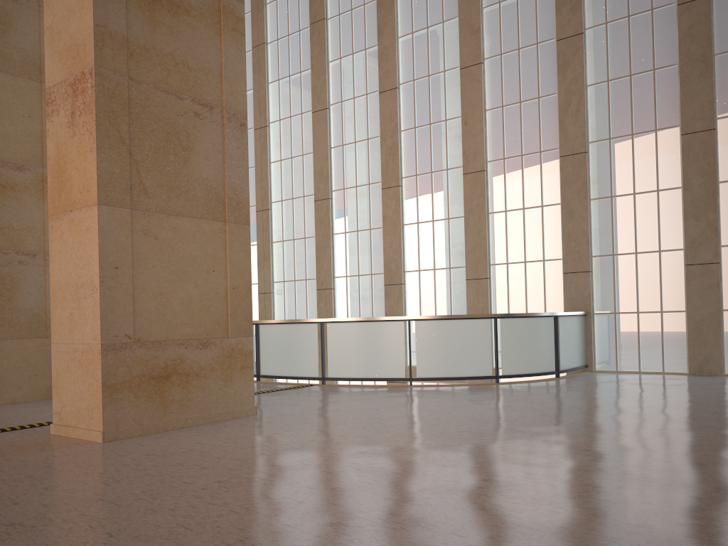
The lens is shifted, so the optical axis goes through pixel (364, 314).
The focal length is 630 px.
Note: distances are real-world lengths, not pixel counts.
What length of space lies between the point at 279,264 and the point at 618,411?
17670 mm

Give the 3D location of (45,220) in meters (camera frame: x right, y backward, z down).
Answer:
(-7.72, -15.27, -2.29)

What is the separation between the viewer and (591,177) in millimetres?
18480

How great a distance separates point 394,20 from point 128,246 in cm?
1655

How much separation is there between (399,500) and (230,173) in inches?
294

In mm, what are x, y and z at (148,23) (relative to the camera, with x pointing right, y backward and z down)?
(-3461, -10124, -4685)

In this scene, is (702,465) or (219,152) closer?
(702,465)

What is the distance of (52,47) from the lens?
33.0 ft

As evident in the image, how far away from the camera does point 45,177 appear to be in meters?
15.3

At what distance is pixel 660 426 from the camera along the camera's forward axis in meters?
9.39

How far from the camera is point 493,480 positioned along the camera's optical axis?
6554 millimetres

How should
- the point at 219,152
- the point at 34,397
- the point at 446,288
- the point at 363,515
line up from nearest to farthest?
the point at 363,515, the point at 219,152, the point at 34,397, the point at 446,288

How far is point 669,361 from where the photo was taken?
17.3 metres

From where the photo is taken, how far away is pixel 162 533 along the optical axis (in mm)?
5158

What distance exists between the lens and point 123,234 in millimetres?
9631

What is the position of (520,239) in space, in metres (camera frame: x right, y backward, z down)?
(4.92, -19.84, -2.37)

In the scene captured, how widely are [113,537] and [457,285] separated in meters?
17.1

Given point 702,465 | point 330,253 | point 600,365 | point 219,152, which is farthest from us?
point 330,253

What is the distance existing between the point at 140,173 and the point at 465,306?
13.2 meters

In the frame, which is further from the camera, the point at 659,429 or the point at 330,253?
the point at 330,253

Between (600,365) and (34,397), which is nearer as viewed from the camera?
(34,397)

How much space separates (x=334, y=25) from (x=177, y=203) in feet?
55.2

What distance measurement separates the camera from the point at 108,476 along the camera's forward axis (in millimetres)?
7162
